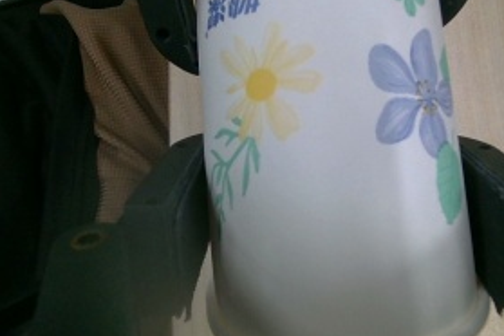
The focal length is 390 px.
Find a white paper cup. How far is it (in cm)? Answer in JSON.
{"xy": [344, 248], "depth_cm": 5.6}
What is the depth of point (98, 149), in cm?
26.2
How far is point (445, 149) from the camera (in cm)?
6.3
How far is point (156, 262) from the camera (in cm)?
6.1
